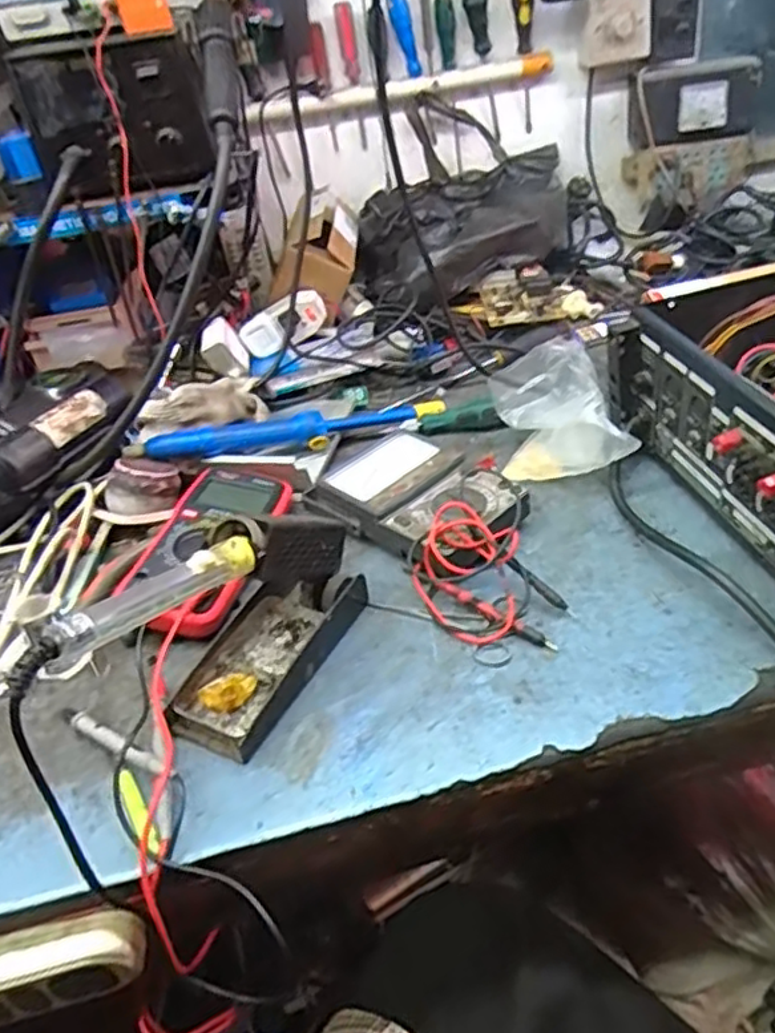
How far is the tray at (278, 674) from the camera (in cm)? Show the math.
Edges: (358, 574), (219, 755)
True size across the view ≈ 17.0 cm
Apparent size = √((358 - 219)² + (755 - 574)²) = 228 px
Focal length ≈ 760 px
Distance from the camera = focal length · true size / apparent size = 760 · 17.0 / 228 = 56.7 cm
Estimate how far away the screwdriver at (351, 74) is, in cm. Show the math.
Edges: (342, 1), (362, 147)
True size across the view ≈ 19.2 cm
Apparent size = √((362 - 342)² + (147 - 1)²) = 147 px
Distance from the camera = focal length · true size / apparent size = 760 · 19.2 / 147 = 99.3 cm
